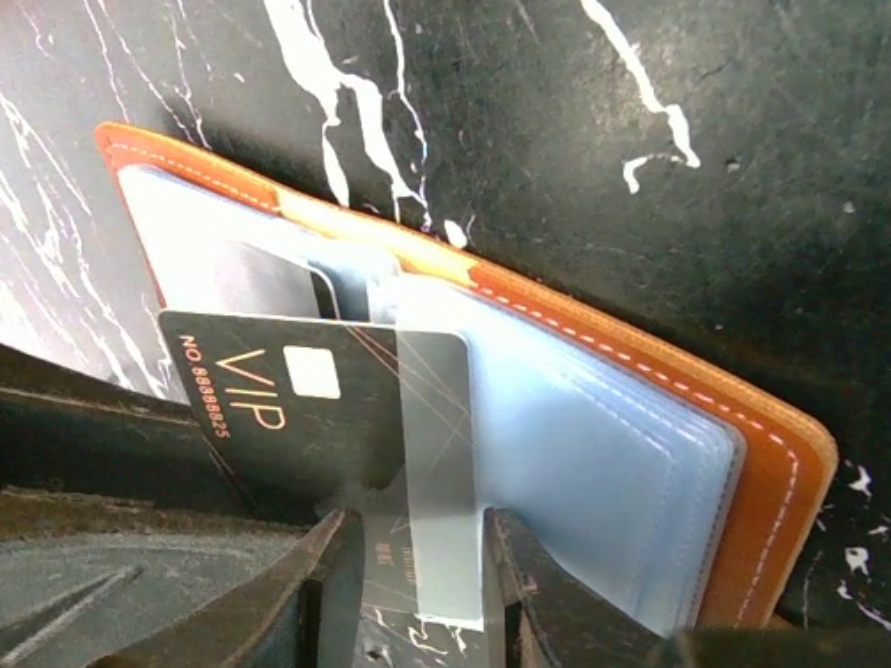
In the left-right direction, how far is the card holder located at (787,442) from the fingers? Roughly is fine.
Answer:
47 mm to the right, more or less.
